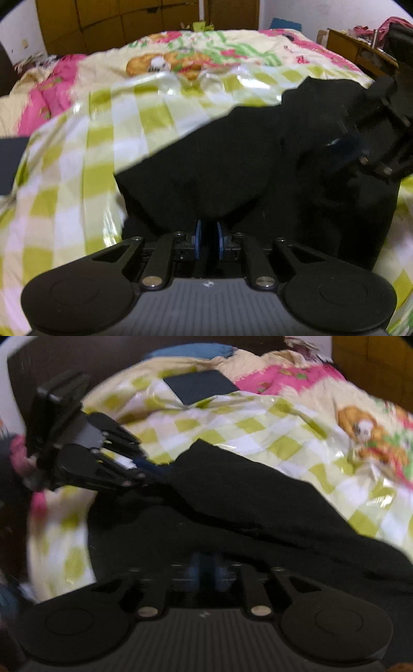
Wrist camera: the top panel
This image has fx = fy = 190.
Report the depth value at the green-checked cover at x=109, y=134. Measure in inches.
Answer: 11 inches.
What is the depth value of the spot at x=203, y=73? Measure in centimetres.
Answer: 42 centimetres.
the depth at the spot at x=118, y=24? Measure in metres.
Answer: 1.28 metres.
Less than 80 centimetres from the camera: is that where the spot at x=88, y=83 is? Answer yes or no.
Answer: Yes.
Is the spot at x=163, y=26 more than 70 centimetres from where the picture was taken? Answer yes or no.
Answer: Yes.
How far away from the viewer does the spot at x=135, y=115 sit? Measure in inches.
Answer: 13 inches.
